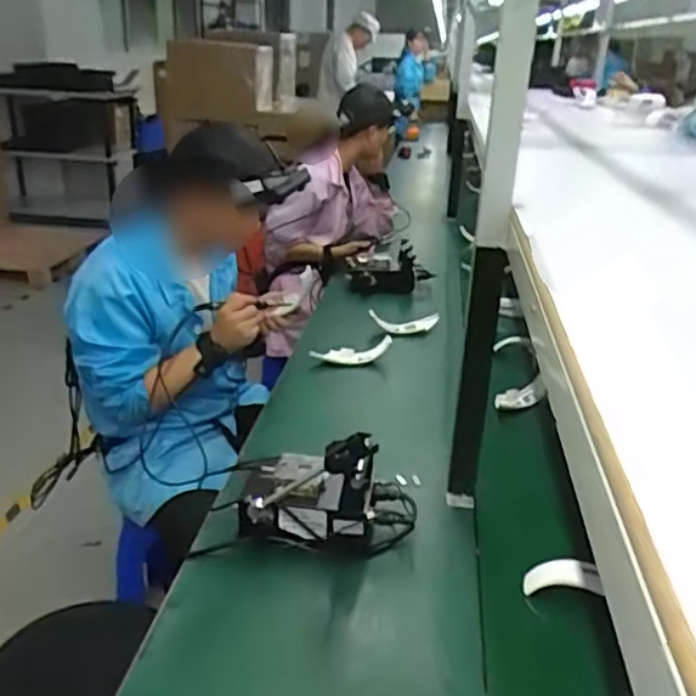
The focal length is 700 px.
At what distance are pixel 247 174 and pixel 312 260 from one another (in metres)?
1.02

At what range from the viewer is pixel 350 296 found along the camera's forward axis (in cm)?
206.0

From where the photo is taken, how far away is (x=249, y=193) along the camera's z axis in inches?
52.34

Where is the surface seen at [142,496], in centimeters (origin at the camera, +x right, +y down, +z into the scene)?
(-40.1, 28.9, 137.1)

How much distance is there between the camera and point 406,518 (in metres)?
0.99

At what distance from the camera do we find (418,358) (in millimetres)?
1570

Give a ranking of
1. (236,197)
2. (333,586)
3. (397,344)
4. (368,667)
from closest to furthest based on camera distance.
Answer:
1. (368,667)
2. (333,586)
3. (236,197)
4. (397,344)

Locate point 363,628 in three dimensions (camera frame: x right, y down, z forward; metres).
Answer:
(0.019, 0.332, 0.830)

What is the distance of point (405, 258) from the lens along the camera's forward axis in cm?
207.2

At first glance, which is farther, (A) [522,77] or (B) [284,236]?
(B) [284,236]

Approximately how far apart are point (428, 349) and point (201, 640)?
3.167 feet

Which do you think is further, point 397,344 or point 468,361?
point 397,344

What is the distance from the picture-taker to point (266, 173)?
1338 millimetres

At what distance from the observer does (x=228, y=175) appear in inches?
52.54

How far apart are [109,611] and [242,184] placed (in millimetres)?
760

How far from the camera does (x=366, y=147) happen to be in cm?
245.5

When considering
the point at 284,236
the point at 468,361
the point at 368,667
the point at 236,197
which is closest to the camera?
the point at 368,667

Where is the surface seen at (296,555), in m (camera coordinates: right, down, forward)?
(-0.068, 0.276, 0.932)

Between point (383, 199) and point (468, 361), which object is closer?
point (468, 361)

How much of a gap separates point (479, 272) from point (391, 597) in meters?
0.45

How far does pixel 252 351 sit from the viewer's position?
1.52 m

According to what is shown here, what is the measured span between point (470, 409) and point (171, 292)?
643mm

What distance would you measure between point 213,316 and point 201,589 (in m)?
0.64
